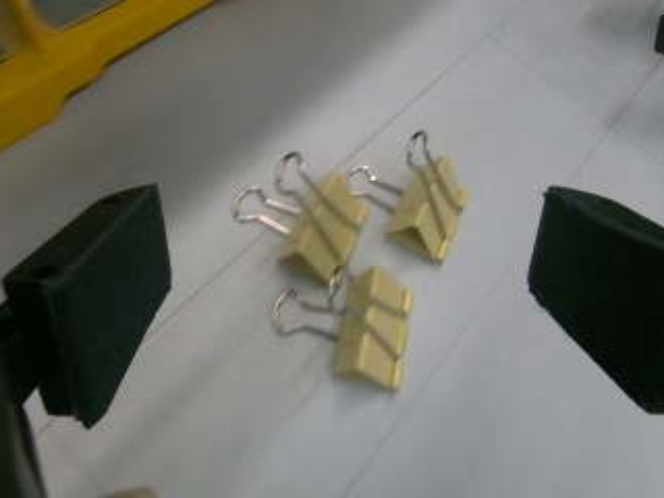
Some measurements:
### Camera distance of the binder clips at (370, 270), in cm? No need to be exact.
18

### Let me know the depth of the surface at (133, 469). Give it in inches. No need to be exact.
6

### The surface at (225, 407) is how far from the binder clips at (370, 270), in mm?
76

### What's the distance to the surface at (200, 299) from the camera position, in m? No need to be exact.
0.18

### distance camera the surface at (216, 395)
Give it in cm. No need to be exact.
16

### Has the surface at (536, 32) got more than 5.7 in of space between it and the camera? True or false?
true

